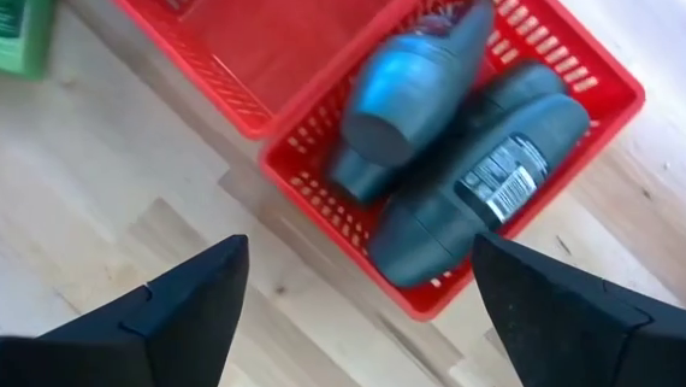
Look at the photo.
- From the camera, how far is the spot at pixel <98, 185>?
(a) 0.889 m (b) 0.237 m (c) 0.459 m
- b
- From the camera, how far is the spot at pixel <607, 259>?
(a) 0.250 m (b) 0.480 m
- a
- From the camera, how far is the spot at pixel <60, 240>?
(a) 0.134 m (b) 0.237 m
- b
